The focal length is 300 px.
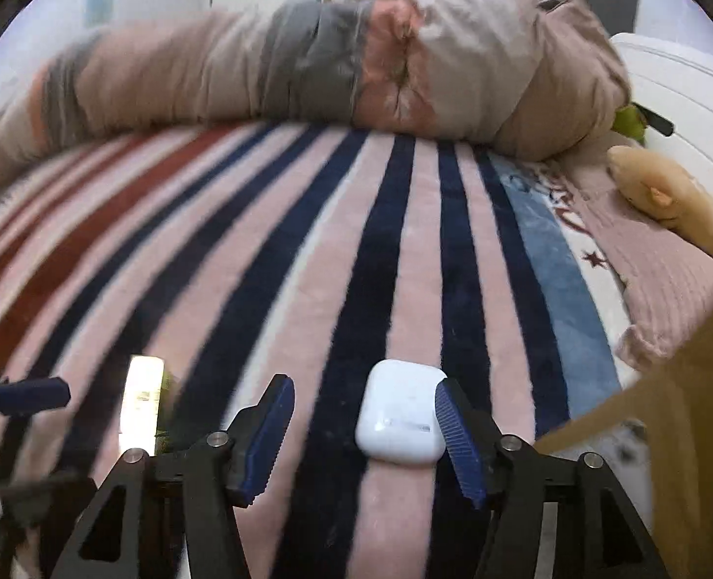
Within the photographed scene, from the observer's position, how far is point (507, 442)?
0.07 meters

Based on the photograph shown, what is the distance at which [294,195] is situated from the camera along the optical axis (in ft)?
0.90

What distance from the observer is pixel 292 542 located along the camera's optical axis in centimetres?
9.3

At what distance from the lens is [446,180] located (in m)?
0.34

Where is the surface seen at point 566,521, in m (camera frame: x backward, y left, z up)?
(-0.047, -0.057, -0.062)

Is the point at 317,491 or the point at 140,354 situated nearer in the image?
the point at 317,491

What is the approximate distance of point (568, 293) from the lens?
22.2 cm

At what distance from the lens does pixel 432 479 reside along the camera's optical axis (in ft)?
0.39

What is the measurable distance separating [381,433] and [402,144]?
0.41m

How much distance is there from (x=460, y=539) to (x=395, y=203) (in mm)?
272

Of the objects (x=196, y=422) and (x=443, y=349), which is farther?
(x=443, y=349)

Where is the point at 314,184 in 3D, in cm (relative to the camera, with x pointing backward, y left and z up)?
(-29.4, 4.3, 10.7)

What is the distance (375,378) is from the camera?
14.0cm

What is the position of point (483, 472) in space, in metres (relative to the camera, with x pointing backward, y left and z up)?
(-0.063, -0.033, -0.047)

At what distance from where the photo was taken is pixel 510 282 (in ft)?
0.73

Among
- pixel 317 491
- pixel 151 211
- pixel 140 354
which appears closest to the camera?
pixel 317 491

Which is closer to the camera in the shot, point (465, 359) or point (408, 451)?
point (408, 451)

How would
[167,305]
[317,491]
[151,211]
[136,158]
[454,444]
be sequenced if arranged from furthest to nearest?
[136,158], [151,211], [167,305], [317,491], [454,444]

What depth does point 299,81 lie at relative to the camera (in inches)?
14.28

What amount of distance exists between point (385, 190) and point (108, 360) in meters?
0.28

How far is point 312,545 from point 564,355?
7.81 inches

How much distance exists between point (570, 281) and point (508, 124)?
0.994ft

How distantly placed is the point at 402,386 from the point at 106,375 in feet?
0.56
